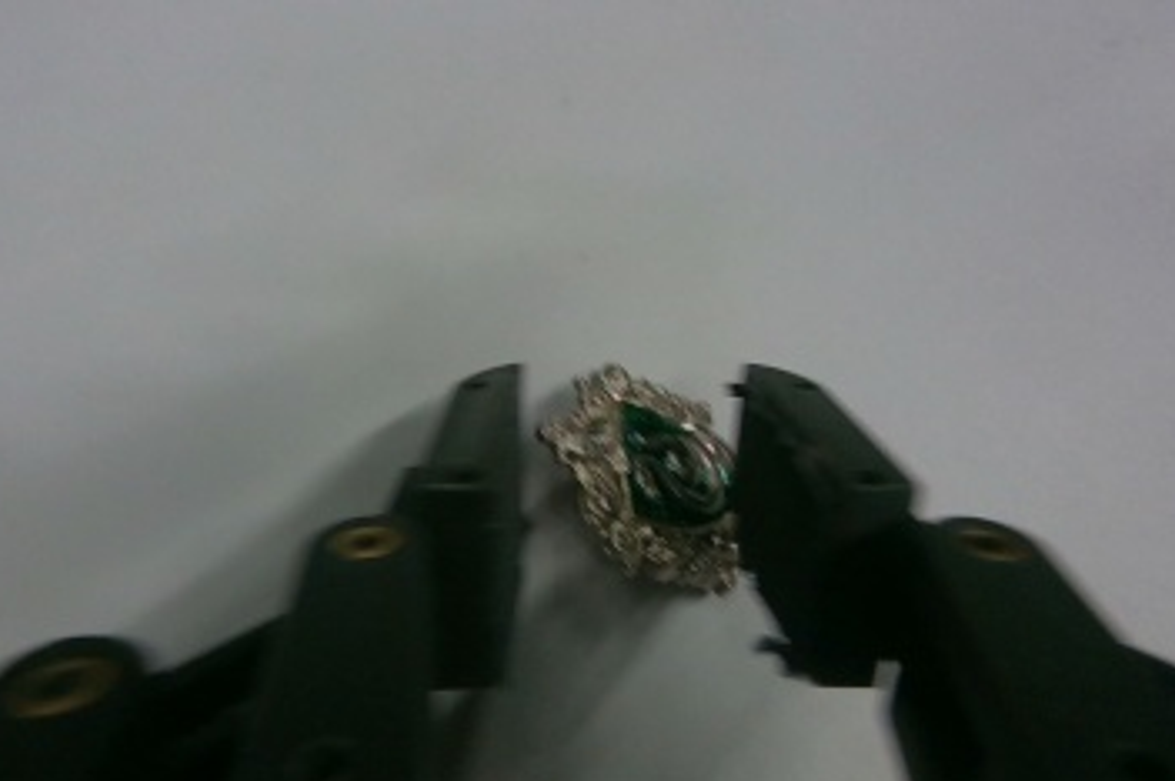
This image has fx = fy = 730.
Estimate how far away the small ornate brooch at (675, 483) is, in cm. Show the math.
Real span ≈ 1.5 cm
Edge pixels: (675, 422), (675, 525)
Span in the image = 525 - 422 = 103 px
Distance from the camera = focal length · real span / span in the image = 730 · 1.5 / 103 = 10.6 cm
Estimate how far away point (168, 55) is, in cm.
14.0
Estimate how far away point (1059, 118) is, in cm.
21.2
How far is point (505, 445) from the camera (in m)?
0.082
